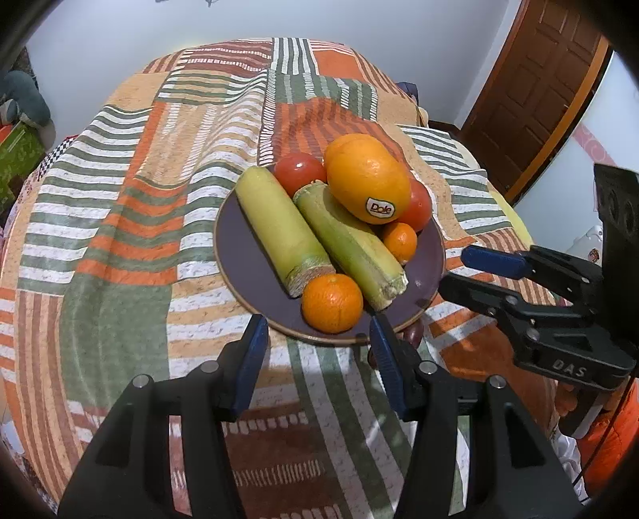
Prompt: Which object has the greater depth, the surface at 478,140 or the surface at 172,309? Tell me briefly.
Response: That's the surface at 478,140.

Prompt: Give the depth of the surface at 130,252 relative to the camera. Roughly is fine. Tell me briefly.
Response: It's 165mm away.

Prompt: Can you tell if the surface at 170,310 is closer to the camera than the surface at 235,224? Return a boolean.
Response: true

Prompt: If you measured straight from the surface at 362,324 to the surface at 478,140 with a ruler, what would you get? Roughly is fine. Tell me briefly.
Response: I'd say 2203mm.

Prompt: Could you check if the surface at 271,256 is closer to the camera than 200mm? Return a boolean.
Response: true

